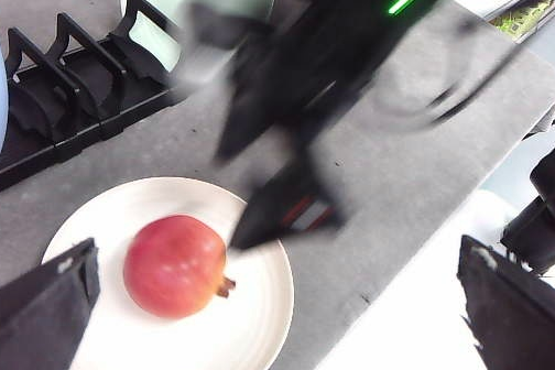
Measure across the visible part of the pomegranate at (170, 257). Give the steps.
Real size ≈ 7.8 cm
Endpoints: (153, 221), (196, 310)
Size in pixels = √((196 - 153)² + (310 - 221)²) = 99 px
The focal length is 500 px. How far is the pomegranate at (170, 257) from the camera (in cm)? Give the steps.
Distance from the camera = focal length × real size / size in pixels = 500 × 7.8 / 99 = 39.4 cm
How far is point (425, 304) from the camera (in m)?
0.493
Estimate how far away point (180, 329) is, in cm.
40.5
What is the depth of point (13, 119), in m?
0.490
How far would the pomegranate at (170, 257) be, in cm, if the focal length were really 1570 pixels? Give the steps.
Distance from the camera = focal length × real size / size in pixels = 1570 × 7.8 / 99 = 123.7 cm
